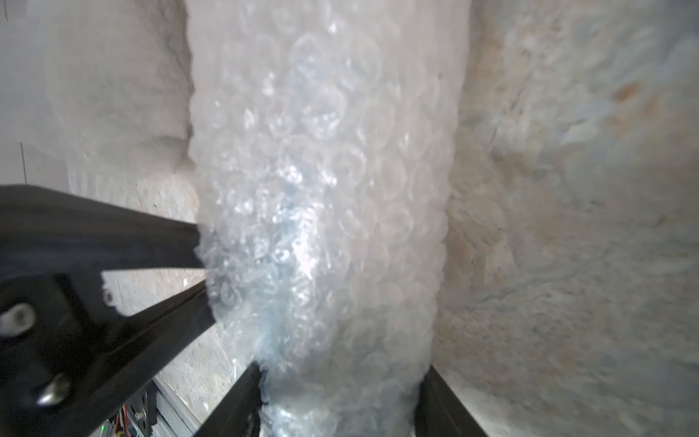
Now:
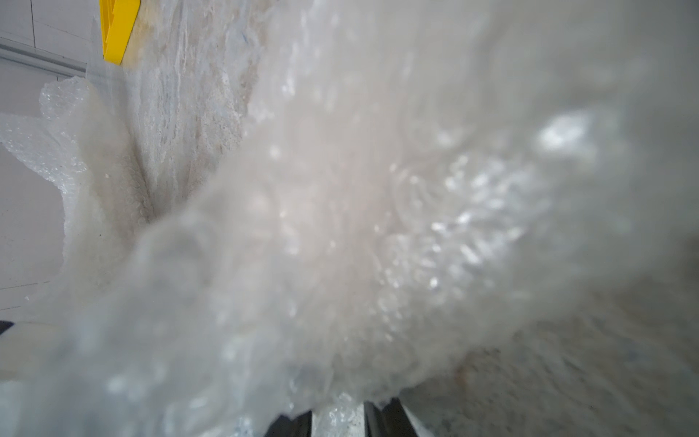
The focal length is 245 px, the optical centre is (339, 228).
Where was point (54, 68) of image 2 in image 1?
out of view
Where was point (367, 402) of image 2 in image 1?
moved
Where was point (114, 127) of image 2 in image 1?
out of view
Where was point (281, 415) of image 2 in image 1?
moved
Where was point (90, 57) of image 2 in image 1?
out of view
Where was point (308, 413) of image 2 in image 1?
moved
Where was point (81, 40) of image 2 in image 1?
out of view
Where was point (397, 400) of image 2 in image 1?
on the gripper
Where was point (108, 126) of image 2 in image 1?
out of view
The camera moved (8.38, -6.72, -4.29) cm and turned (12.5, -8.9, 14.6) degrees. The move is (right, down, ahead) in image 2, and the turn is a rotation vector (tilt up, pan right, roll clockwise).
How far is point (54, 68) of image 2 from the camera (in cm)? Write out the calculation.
Match in image 1: out of view, so can't triangulate
Depth: about 55.9 cm
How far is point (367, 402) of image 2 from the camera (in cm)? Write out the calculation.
Match in image 1: it moved, so can't triangulate
Depth: about 7.9 cm
